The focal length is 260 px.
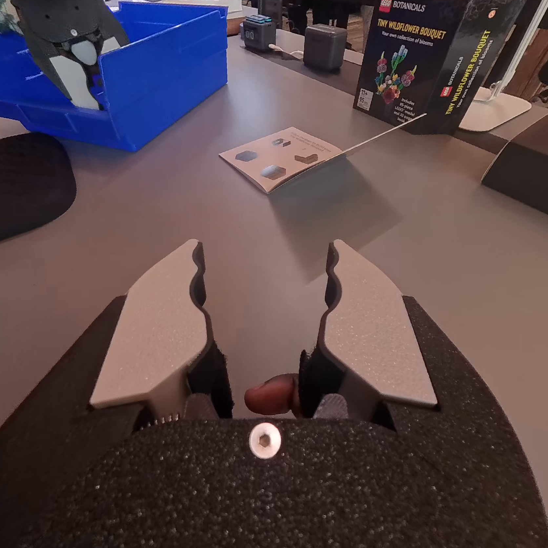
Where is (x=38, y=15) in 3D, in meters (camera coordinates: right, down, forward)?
(-0.240, -0.265, 0.249)

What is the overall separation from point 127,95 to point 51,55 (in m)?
0.091

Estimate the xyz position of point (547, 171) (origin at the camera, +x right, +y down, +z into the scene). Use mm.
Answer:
(243, -93, 233)

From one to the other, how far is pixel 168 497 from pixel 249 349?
132 millimetres

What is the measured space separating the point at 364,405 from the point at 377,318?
27mm

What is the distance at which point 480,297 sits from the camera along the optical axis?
0.199 metres

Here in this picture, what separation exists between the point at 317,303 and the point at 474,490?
5.80 inches

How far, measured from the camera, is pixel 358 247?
0.229 m

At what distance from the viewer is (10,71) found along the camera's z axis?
1.061ft

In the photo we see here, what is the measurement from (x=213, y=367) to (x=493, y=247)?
259mm

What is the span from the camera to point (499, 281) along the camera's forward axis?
0.682 ft

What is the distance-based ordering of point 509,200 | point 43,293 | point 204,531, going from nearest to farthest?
1. point 204,531
2. point 43,293
3. point 509,200

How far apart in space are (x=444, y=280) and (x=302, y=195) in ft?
0.487

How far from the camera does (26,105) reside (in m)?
0.295

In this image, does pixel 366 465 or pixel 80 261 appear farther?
pixel 80 261

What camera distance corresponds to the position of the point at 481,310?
0.193 metres

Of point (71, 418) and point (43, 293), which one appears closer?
point (71, 418)

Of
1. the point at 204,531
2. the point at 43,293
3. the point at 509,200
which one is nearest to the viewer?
the point at 204,531

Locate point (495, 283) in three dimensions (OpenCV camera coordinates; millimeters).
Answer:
(170, 6, 207)

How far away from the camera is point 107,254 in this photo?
224 millimetres

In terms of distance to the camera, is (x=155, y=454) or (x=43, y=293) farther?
(x=43, y=293)

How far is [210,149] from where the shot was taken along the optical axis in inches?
12.87

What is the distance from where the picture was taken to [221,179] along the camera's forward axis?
0.946ft
